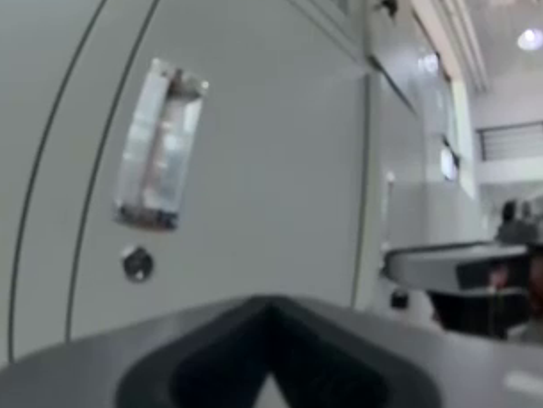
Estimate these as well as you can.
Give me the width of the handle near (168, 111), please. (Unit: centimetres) Approx. 4.2 centimetres
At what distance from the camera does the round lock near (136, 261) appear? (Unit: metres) Approx. 0.153 metres
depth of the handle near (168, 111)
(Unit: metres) Approx. 0.176 metres
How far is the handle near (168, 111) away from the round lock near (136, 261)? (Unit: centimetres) Approx. 10.0 centimetres
